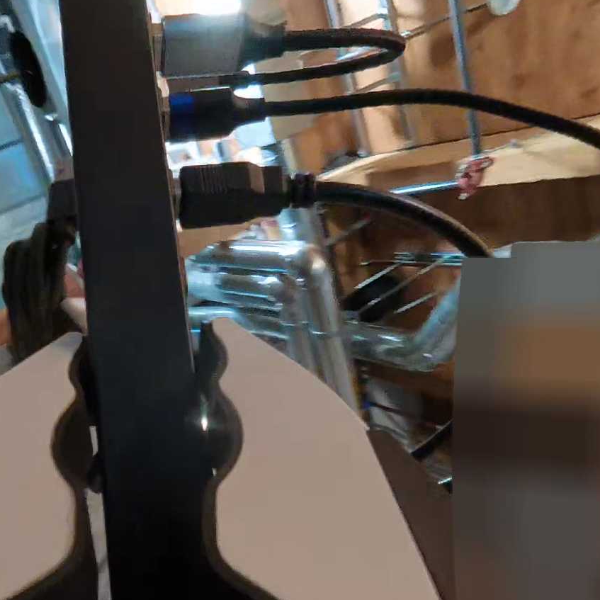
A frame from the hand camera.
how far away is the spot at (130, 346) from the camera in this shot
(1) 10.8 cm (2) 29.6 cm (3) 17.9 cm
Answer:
1
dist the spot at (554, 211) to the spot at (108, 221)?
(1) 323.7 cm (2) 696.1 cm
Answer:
1
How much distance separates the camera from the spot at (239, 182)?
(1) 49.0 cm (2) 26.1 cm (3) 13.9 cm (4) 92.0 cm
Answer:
3
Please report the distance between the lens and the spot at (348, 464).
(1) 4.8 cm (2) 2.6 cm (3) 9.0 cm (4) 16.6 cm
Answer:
3
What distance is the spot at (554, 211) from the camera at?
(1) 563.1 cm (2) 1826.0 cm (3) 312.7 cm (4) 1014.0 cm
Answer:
3
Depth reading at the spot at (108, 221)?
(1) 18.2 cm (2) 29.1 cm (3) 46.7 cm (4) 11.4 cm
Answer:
4
